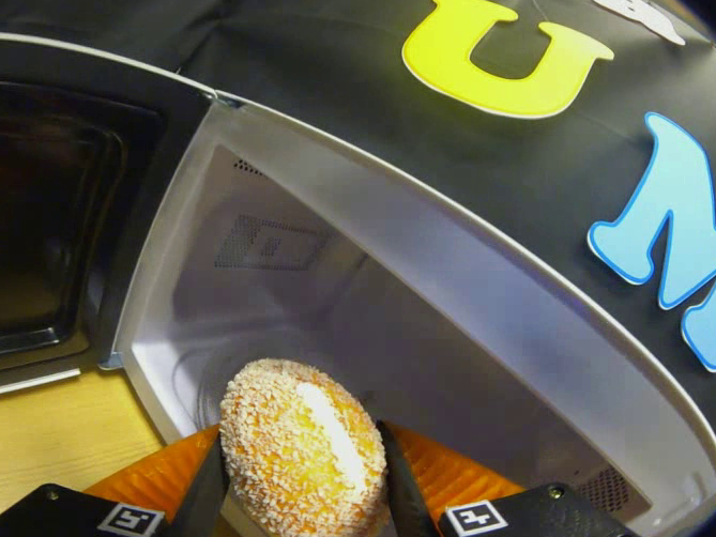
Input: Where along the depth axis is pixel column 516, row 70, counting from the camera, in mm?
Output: ~416 mm
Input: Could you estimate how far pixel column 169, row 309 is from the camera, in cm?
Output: ~21.1 cm
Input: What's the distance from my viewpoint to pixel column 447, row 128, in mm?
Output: ~476 mm
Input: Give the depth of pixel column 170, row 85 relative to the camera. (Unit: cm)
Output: ~12.6 cm
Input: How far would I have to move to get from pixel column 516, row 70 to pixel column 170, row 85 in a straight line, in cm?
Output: ~52.2 cm
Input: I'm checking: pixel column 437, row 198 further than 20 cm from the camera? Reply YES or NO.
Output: NO
